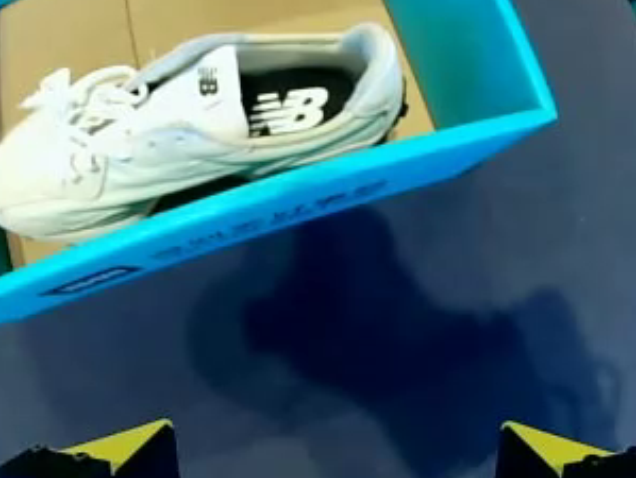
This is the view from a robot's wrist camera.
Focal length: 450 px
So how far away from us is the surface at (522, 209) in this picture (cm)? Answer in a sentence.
Looking through the camera, the surface at (522, 209) is about 34.4 cm away.
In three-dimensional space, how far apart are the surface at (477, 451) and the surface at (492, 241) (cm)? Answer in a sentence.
The distance of the surface at (477, 451) from the surface at (492, 241) is about 17.5 cm.
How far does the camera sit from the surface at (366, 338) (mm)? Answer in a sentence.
The range from the camera to the surface at (366, 338) is 324 mm.
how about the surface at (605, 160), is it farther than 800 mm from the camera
no
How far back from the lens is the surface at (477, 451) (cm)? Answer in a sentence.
The range from the camera to the surface at (477, 451) is 32.4 cm.
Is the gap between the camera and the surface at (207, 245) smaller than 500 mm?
yes
